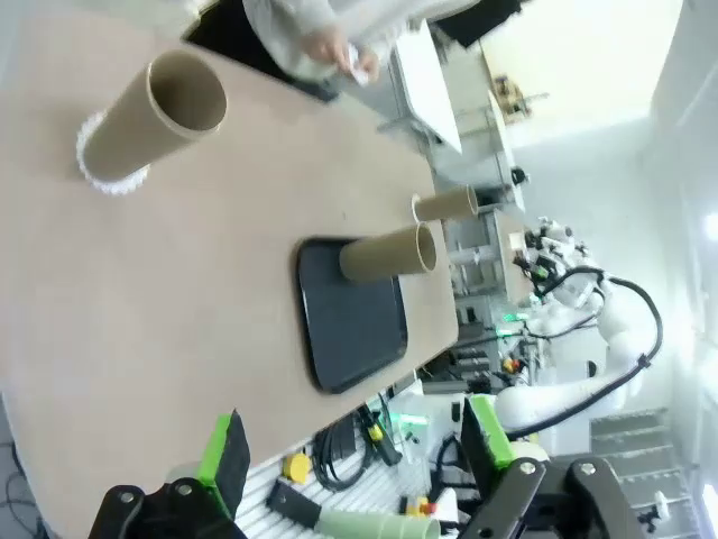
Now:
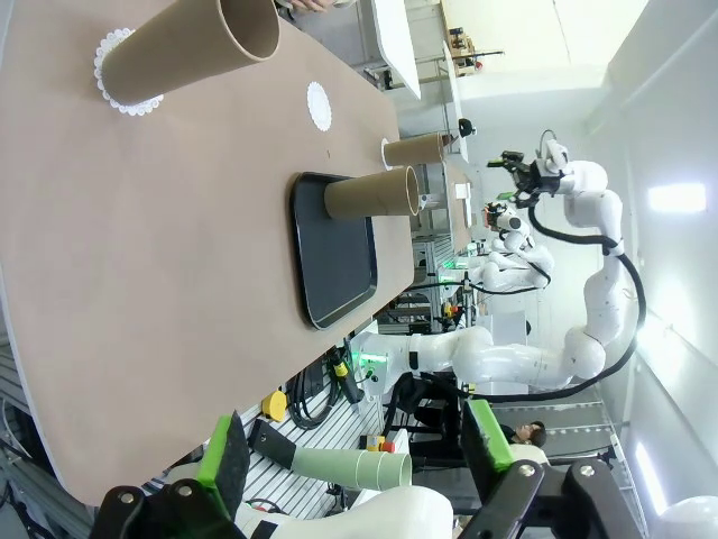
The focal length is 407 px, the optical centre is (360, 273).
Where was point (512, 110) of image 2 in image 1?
[564, 153]
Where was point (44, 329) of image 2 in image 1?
[30, 384]
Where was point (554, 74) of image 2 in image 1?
[601, 111]
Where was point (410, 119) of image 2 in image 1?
[462, 172]
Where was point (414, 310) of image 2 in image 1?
[474, 366]
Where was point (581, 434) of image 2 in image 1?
[650, 481]
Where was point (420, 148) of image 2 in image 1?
[452, 202]
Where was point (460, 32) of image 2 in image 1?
[505, 79]
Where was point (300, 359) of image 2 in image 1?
[310, 425]
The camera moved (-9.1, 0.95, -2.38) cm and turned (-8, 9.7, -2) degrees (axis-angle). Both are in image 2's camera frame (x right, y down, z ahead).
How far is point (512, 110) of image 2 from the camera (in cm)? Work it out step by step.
In image 1: (564, 153)
Lens distortion: too large to triangulate
Depth ≈ 432.4 cm
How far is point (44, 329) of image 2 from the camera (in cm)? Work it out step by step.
In image 1: (30, 384)
Lens distortion: too large to triangulate
Depth ≈ 24.9 cm
